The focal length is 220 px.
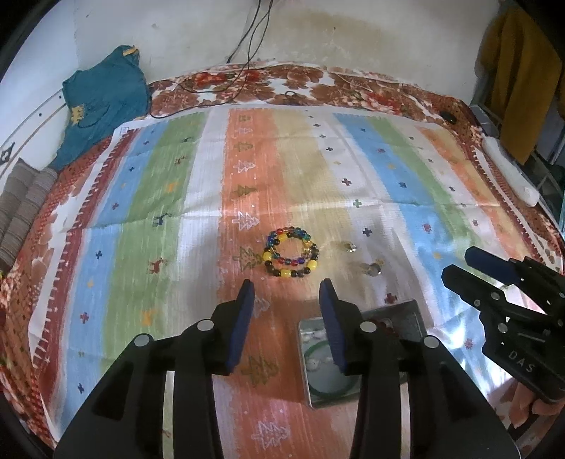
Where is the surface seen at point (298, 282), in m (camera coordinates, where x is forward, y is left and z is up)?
(0.284, -0.016, -0.067)

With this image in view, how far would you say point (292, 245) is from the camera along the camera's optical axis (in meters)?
0.32

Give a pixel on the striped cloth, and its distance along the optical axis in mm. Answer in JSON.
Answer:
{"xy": [176, 211], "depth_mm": 329}

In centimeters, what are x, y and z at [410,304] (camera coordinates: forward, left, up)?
(21.0, -14.2, -8.2)

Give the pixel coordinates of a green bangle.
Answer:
[317,388]

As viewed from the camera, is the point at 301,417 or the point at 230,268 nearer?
the point at 301,417

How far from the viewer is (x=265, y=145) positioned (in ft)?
1.48

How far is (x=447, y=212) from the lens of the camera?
1.261 ft

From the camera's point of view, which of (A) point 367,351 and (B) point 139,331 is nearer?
(A) point 367,351

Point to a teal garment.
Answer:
(105, 102)

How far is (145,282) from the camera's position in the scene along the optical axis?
25.6cm

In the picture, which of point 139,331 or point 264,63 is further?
point 264,63

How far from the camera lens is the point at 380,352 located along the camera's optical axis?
6.1 centimetres

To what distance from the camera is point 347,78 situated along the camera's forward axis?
0.70 metres

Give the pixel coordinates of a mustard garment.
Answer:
[519, 71]

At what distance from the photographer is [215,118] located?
0.52 meters

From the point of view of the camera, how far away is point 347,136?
1.669 feet

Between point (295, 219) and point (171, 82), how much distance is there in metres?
0.83

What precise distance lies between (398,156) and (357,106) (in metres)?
0.31

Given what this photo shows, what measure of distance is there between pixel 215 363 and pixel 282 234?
27.2 cm

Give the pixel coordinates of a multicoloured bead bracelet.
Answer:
(291, 252)

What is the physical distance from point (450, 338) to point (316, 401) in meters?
0.22

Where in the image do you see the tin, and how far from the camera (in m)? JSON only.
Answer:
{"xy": [405, 311], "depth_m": 0.216}
